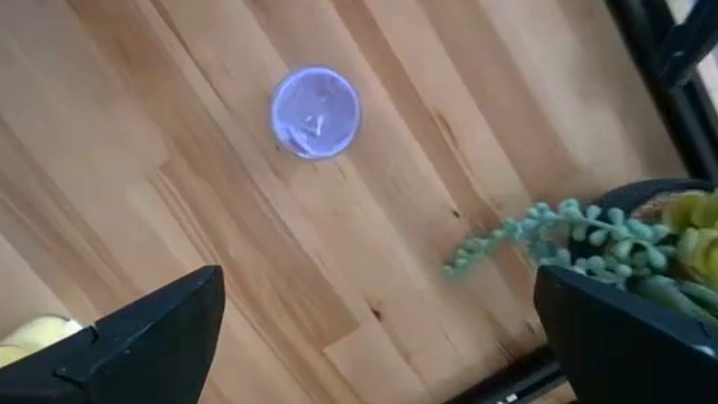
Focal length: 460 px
Point to the purple cup. Not visible? Then just say "unknown".

column 315, row 110

What is the distance between the camera and the point at column 3, row 120? No need to be exact. Write numbers in words.

Eleven inches.

How far back from the lens is the point at column 684, row 229? No need to be exact. Write numbers in words.

Ten inches.

Find a potted green plant and give the pixel. Not visible? Then just say "unknown".

column 632, row 238

